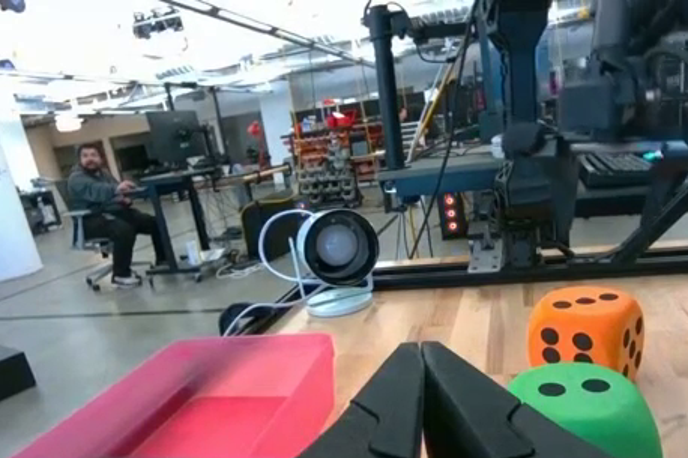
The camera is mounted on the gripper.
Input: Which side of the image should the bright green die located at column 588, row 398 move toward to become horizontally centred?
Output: left
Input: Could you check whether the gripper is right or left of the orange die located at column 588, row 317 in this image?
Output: left
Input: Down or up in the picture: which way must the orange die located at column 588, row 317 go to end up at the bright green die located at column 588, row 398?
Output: down
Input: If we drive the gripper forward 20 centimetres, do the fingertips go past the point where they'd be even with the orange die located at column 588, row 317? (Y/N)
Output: N
